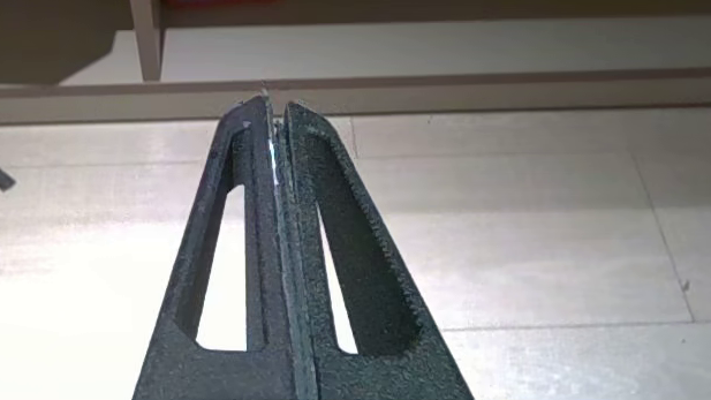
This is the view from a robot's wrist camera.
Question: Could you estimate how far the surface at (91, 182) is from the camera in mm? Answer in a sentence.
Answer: The picture puts the surface at (91, 182) at a depth of 777mm.

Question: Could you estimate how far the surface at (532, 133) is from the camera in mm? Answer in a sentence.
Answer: The surface at (532, 133) appears at a camera distance of 890mm.

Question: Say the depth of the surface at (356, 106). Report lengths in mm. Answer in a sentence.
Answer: The distance between the camera and the surface at (356, 106) comes out to 848mm.

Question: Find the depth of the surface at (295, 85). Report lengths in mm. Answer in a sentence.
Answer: The surface at (295, 85) is at a depth of 791mm.

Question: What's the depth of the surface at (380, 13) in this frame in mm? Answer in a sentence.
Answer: The picture puts the surface at (380, 13) at a depth of 844mm.

